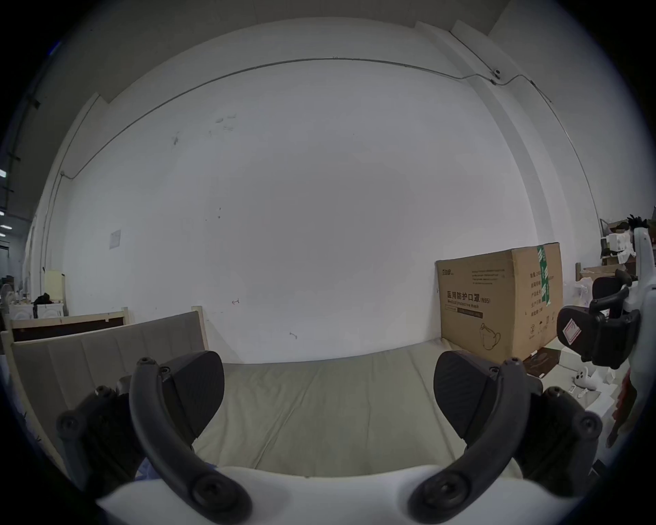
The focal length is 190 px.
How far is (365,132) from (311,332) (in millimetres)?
1361

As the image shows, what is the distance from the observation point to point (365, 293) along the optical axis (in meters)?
1.084

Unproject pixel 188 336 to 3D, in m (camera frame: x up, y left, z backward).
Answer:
(-0.406, 0.775, -0.847)

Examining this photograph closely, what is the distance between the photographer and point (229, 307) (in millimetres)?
1064

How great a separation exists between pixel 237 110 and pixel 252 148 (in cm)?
51.0

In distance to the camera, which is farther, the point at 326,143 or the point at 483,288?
the point at 326,143

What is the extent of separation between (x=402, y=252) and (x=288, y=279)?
2.235ft

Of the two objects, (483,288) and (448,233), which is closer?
(483,288)

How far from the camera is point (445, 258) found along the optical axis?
3.618ft

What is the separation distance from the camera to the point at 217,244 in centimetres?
108.9

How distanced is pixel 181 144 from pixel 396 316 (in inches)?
83.82

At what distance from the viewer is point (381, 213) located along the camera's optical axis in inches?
43.79

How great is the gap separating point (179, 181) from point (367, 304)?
161.8cm

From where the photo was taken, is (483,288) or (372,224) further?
(372,224)

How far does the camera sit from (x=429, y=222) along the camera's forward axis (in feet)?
3.652

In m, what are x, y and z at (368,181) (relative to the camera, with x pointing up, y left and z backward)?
(0.506, -0.246, -1.121)

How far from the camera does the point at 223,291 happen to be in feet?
3.510

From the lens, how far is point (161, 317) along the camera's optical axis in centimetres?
104.2

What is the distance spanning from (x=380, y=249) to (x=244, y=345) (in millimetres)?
1002

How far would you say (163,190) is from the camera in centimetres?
111.1

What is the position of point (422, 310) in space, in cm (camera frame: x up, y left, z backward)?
(-28.7, -57.9, -108.2)
